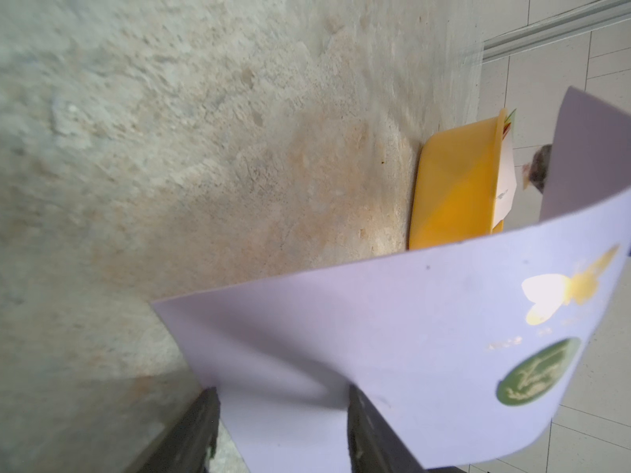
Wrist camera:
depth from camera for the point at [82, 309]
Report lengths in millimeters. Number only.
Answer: 56
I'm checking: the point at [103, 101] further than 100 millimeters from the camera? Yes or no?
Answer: No
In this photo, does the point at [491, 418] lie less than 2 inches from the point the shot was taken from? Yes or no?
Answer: No
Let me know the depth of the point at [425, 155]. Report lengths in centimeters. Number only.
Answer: 27.9
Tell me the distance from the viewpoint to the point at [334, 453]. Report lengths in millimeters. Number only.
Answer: 113
